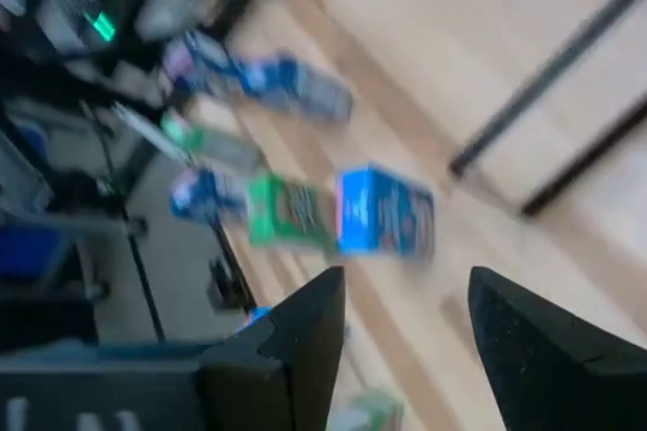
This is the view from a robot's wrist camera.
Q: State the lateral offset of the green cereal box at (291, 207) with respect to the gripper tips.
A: Left 9.9 cm.
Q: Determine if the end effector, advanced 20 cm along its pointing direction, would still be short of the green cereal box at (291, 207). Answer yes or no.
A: Yes.
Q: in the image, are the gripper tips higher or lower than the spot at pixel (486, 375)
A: Higher.
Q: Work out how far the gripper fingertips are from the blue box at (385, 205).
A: Approximately 23.9 cm.
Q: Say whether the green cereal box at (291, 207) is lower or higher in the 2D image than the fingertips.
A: Higher.
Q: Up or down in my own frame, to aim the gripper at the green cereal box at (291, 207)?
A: Down.
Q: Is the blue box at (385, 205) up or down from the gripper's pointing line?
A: Down.
